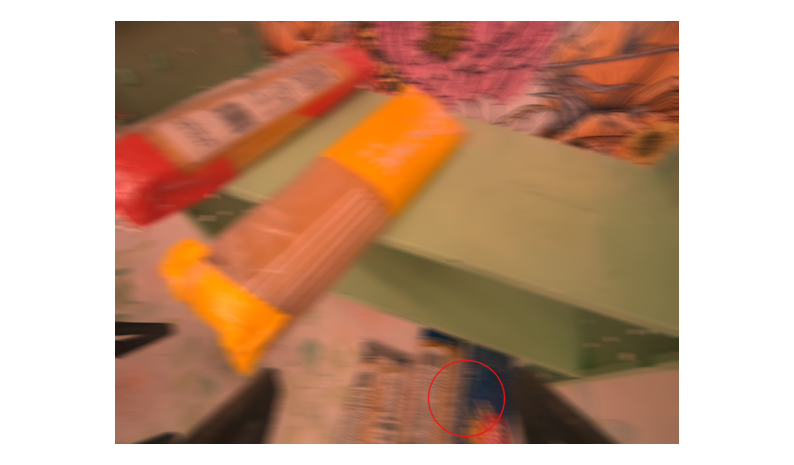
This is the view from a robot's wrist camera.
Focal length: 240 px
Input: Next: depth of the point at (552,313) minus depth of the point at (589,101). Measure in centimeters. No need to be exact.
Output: -5 cm
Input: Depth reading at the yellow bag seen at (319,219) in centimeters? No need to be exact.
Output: 14 cm
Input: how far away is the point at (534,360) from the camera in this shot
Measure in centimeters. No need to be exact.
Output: 29 cm
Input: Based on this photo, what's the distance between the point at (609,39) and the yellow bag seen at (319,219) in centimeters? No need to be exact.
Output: 45 cm
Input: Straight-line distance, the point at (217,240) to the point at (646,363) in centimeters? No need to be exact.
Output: 37 cm
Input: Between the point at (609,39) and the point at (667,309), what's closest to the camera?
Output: the point at (667,309)
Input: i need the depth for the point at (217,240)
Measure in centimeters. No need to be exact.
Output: 13 cm
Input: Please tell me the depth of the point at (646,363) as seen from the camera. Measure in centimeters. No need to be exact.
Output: 22 cm
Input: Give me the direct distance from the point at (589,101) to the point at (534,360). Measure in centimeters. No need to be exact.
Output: 37 cm
